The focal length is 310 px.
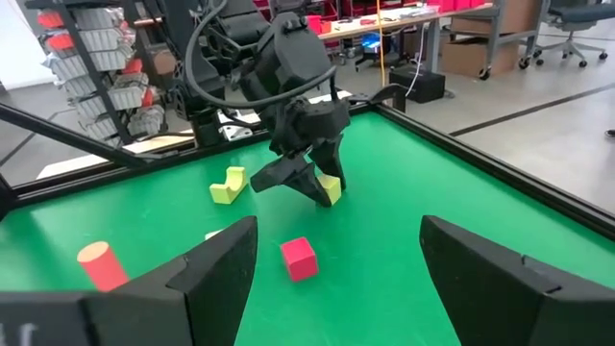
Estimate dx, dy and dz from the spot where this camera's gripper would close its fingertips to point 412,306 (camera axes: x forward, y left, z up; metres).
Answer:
(0.180, -0.085, -0.104)

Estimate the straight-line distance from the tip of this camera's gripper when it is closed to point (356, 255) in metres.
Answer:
0.254

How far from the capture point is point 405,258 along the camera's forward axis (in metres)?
0.338

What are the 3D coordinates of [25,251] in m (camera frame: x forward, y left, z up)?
(0.420, 0.390, -0.105)

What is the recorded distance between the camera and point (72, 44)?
87.96 inches

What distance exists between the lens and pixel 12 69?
389.0cm

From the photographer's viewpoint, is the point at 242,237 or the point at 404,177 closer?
the point at 242,237

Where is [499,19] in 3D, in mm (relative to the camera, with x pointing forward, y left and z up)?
(2847, -1748, 1436)

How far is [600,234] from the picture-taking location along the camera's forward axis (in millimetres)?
333

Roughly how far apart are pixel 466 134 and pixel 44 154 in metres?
3.476

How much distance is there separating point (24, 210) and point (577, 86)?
3.665 meters

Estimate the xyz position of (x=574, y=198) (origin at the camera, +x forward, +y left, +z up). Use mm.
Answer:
(357, -306, -28)

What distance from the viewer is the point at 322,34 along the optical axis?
2396 millimetres

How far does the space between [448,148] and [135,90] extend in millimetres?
2763

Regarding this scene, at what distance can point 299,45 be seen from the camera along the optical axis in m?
0.326

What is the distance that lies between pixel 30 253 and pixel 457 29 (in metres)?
3.966

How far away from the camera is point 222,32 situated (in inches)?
14.19

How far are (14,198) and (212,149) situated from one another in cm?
33.5

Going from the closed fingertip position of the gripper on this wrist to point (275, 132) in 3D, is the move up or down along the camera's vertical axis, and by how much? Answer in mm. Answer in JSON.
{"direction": "up", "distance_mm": 72}

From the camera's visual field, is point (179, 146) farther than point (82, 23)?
No

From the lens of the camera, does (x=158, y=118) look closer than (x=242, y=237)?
No

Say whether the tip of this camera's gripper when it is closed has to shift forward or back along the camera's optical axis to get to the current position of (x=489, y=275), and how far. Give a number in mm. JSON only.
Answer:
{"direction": "back", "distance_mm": 38}

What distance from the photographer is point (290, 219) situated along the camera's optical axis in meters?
0.414

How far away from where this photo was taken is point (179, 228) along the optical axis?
0.426 m

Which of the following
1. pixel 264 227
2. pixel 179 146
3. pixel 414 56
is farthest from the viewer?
pixel 414 56

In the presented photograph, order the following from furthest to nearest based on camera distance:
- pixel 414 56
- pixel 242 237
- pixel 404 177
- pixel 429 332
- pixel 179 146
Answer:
pixel 414 56 → pixel 179 146 → pixel 404 177 → pixel 429 332 → pixel 242 237

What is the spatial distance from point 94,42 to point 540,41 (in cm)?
434.4
